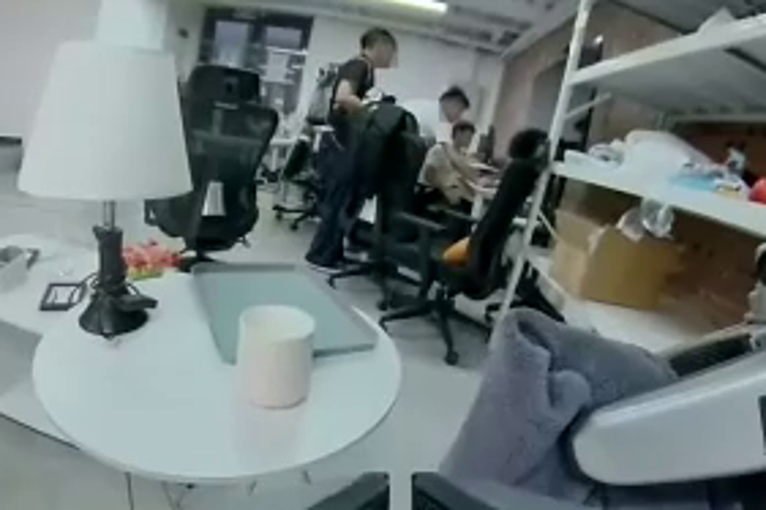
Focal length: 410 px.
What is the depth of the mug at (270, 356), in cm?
44.4
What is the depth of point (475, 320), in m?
2.36
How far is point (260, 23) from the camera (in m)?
4.67
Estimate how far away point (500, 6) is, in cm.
392.0
